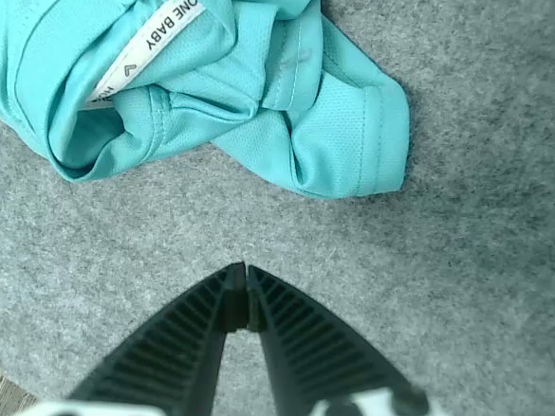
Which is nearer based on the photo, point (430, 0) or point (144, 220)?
point (430, 0)

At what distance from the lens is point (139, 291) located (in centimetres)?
21.3

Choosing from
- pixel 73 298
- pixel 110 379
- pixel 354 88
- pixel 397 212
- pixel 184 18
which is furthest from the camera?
pixel 73 298

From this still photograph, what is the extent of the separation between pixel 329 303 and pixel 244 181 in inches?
2.72

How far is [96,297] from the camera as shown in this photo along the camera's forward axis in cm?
21.7

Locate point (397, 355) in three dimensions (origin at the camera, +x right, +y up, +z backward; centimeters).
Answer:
(5.4, -6.7, -19.6)

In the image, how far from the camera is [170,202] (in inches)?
8.09

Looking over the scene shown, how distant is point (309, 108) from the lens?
0.17 m

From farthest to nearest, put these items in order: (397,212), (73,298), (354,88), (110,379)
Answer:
(73,298) > (397,212) > (354,88) > (110,379)

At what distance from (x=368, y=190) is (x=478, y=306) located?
0.235ft

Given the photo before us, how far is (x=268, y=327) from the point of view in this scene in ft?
0.34

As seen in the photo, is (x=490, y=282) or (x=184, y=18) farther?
(x=490, y=282)

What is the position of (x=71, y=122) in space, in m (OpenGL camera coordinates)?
(-0.075, 0.031, -0.156)

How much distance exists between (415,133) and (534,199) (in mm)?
56

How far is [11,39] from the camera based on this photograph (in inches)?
6.04

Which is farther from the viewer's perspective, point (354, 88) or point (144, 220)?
point (144, 220)

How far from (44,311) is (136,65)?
146 millimetres

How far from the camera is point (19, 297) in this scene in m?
0.22

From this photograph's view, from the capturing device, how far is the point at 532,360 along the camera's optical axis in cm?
18.8

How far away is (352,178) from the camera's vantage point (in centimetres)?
17.3

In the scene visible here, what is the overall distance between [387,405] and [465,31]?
15.7 centimetres

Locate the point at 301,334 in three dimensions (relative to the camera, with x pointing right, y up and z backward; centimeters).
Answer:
(0.6, -3.0, -10.1)

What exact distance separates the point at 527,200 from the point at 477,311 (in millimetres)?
52
